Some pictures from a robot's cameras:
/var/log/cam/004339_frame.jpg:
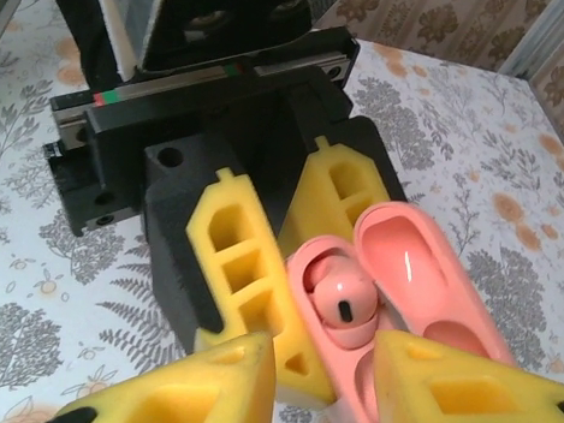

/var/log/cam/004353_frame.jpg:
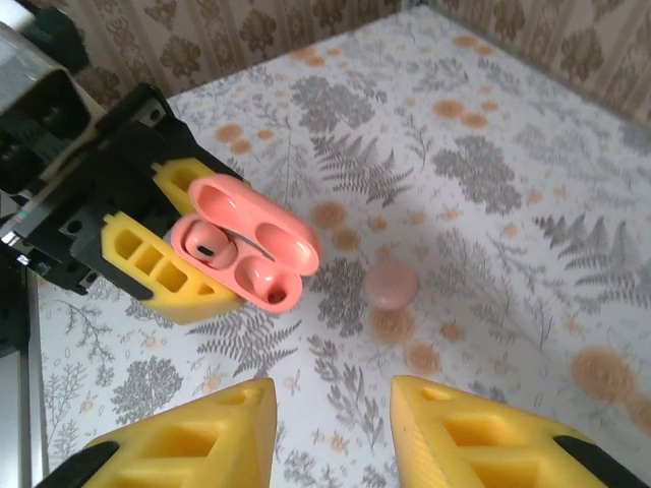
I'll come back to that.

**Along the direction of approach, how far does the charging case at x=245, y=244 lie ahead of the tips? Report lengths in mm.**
83 millimeters

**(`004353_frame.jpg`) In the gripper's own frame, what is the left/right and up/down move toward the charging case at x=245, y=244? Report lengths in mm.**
36 millimeters to the left and 0 millimeters up

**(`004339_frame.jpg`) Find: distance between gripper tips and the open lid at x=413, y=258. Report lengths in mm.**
37 millimeters

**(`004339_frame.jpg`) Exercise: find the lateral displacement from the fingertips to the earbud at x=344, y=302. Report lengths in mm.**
5 millimeters to the right

